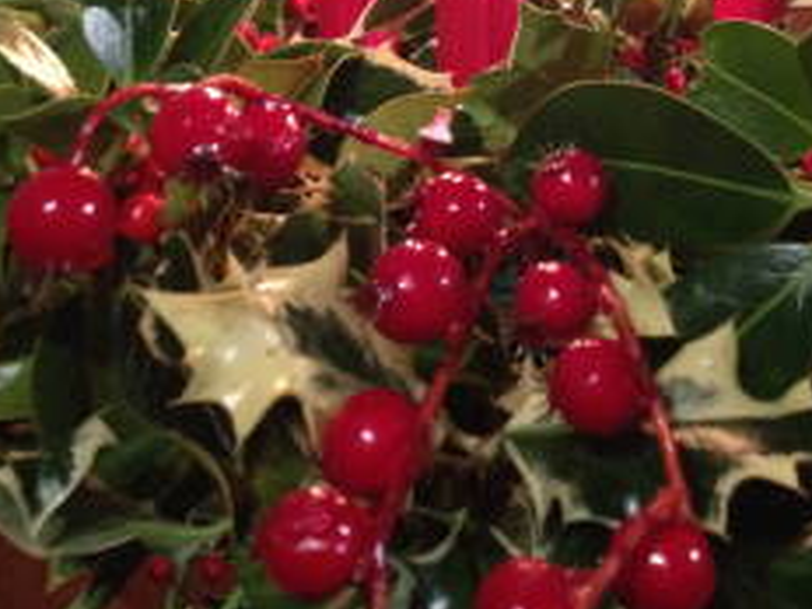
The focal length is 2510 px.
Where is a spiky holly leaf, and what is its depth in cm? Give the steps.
Pixel: (274, 341)
Endpoints: (180, 341), (393, 344)
Size in the image = sqrt((393 - 180)**2 + (344 - 341)**2) = 213 px
Actual size ~ 3.9 cm
Depth = focal length * actual size / size in the image = 2510 * 3.9 / 213 = 46.0 cm
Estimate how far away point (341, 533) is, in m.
0.425
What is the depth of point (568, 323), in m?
0.461
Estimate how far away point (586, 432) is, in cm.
45.1
